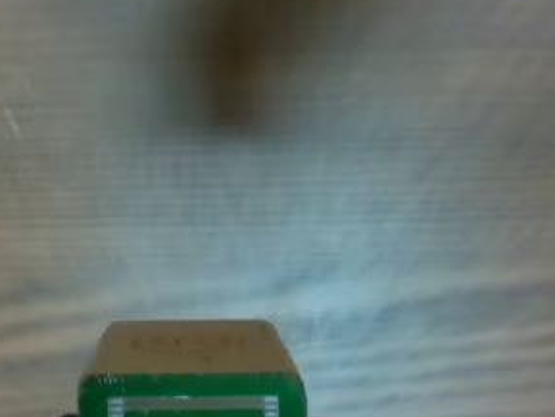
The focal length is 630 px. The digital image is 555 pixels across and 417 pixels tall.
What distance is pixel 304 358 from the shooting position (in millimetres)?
176

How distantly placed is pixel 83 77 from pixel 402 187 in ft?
0.253

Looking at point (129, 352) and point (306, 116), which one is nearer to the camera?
point (129, 352)

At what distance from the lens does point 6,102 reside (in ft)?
0.457

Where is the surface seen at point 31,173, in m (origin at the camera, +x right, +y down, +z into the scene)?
(-0.061, -0.009, 0.148)

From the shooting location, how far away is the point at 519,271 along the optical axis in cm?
16.1

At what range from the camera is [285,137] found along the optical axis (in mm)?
143

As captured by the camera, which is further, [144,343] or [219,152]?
[219,152]

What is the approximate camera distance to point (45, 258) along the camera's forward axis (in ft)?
0.528

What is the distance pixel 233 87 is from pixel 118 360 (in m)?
0.074

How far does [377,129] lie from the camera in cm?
14.2

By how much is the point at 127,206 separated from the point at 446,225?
7.8cm

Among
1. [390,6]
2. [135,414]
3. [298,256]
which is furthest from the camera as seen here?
[298,256]

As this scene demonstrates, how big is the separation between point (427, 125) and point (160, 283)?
0.078 metres

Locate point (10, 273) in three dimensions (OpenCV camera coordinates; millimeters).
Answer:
(-73, 18, 164)

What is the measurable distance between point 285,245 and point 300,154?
0.99 inches

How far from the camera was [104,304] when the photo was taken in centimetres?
16.8

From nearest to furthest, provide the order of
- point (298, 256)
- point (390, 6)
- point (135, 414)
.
point (135, 414) → point (390, 6) → point (298, 256)

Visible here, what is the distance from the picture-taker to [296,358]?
0.176 metres

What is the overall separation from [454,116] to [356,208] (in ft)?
0.099

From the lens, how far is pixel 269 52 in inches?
5.27

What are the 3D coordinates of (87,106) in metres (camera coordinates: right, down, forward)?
(-0.044, -0.023, 0.140)

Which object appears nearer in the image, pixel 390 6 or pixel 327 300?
pixel 390 6
